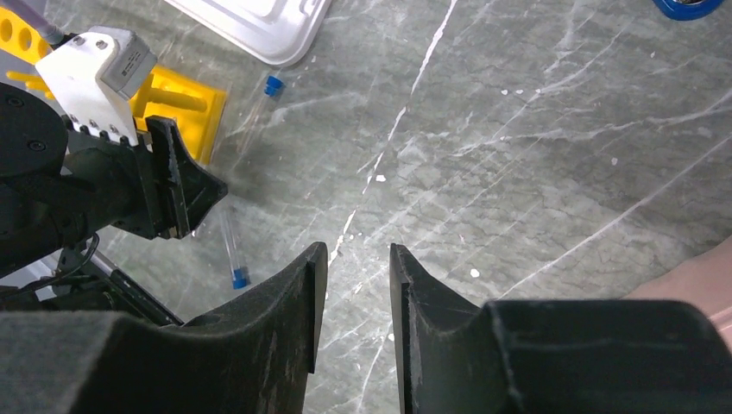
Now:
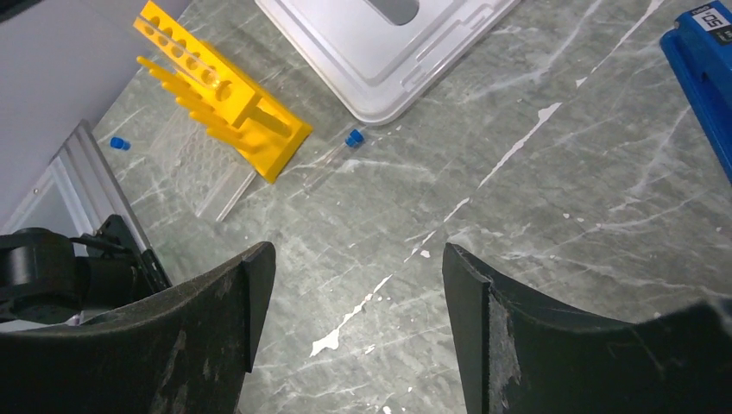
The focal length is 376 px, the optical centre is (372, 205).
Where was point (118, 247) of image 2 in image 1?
[83, 276]
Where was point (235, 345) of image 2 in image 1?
on the gripper
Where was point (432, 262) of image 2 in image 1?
[390, 184]
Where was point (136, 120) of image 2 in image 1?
hidden
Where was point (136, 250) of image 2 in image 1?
[103, 274]
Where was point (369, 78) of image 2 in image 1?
[266, 15]
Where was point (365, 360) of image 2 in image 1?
[357, 300]
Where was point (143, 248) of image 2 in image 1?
[109, 271]
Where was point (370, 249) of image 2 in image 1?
[327, 193]
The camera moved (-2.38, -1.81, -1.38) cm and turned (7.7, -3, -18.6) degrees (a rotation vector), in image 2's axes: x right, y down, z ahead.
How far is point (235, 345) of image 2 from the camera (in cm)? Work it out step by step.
Match in image 1: it moves with the camera, so can't triangulate
Estimated depth ~ 11.1 cm
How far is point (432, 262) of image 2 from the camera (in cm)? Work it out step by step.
Match in image 1: (390, 184)
Lens distortion: small
Corrected for the turn = (390, 184) rotated by (-7.7, 3, 18.6) degrees = (407, 244)
Disparity in x = 407 - 432 = -25 px
Pixels from centre = 407 - 372 = 35 px
Depth = (focal length * move right - pixels from centre * move ahead) / disparity = (376 * (-2.38) - 35 * (-1.38)) / (-25) = (-894.88 - (-48.3)) / (-25) = -846.58 / (-25) = 33.9 cm
